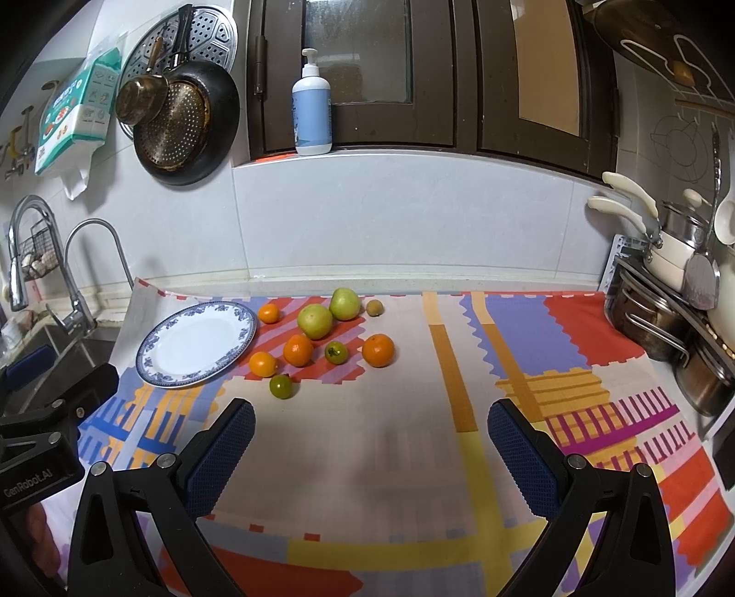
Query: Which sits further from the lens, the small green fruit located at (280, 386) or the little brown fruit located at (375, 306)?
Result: The little brown fruit
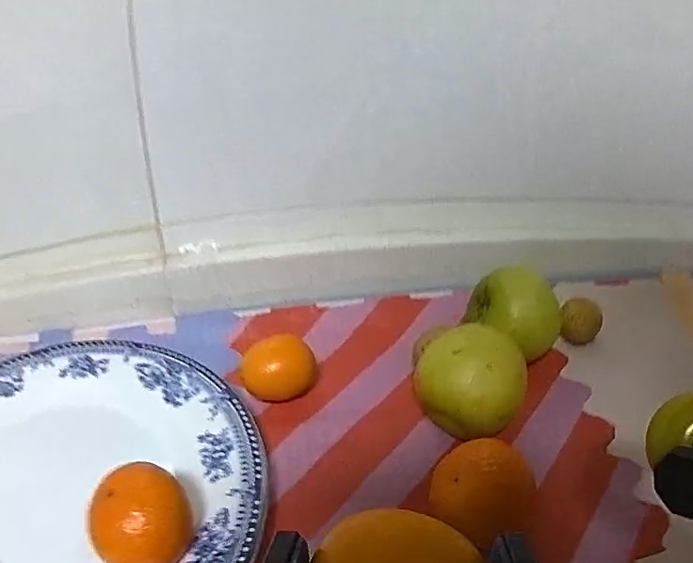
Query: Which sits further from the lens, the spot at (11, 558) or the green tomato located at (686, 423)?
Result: The spot at (11, 558)
